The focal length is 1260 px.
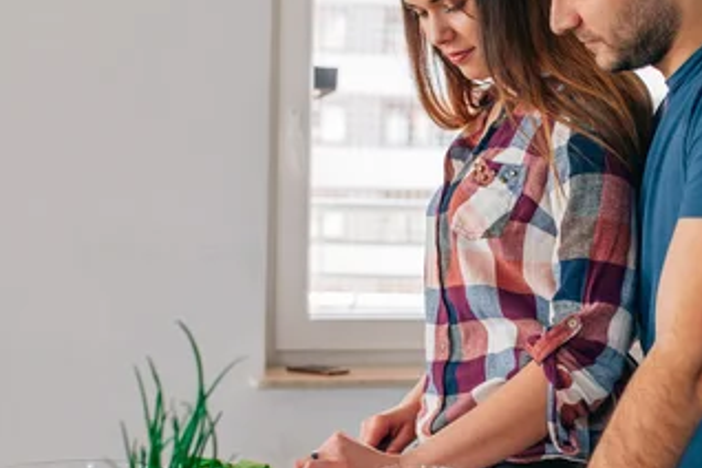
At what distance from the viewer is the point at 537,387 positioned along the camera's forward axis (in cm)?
145

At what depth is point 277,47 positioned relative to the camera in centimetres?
307

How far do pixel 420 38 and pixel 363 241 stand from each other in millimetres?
1344

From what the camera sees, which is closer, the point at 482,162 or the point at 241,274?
the point at 482,162

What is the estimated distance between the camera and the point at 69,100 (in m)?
2.84

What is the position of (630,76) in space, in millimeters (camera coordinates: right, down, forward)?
(354, -200, 1578)

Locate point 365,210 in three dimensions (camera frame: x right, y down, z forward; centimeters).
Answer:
(4, -6, 313)

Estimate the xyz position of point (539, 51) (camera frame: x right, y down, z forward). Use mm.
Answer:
(238, -230, 1581)

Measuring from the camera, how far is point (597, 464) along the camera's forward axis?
1.25 metres

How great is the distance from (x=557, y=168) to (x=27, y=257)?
165 centimetres

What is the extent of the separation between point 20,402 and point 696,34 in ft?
6.26

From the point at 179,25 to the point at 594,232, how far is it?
65.1 inches

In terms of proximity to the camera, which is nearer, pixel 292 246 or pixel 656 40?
pixel 656 40

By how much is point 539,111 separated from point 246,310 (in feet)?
4.88

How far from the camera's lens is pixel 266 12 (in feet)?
9.50

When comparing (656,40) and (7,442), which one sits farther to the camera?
(7,442)

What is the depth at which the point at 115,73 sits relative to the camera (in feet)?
9.35

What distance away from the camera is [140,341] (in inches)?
112

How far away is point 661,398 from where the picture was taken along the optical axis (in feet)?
4.00

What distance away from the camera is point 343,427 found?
2932mm

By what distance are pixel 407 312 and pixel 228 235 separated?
53 centimetres
